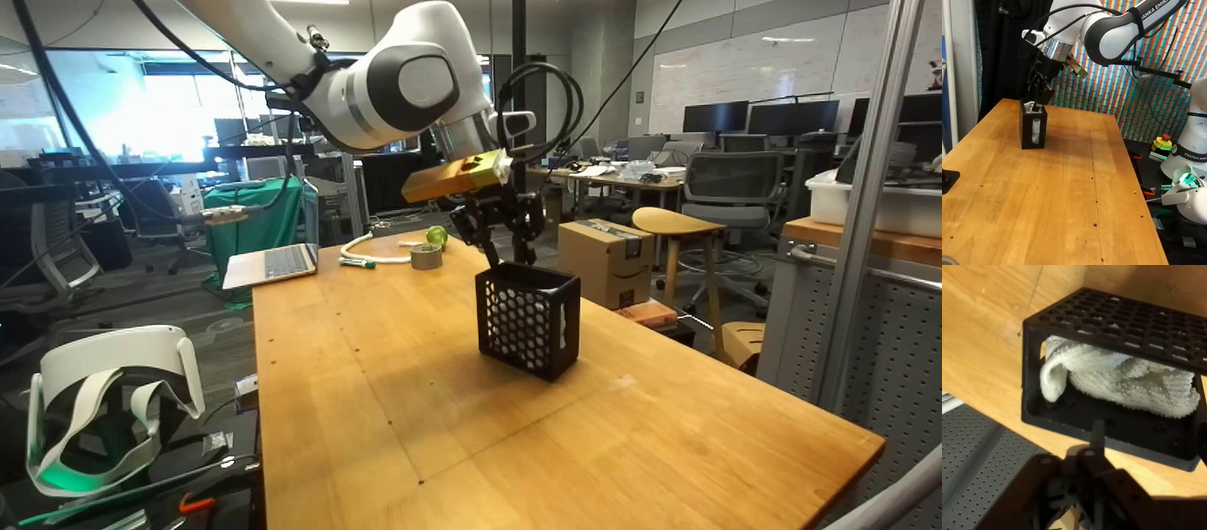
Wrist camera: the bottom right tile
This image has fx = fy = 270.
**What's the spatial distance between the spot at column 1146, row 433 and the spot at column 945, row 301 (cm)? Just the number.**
28.3

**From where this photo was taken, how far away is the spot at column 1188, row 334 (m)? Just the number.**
0.195

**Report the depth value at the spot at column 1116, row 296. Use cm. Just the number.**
25.8

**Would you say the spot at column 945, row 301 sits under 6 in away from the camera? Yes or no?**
No

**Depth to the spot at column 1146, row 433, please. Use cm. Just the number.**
18.9

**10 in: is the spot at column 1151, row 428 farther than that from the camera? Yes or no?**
No

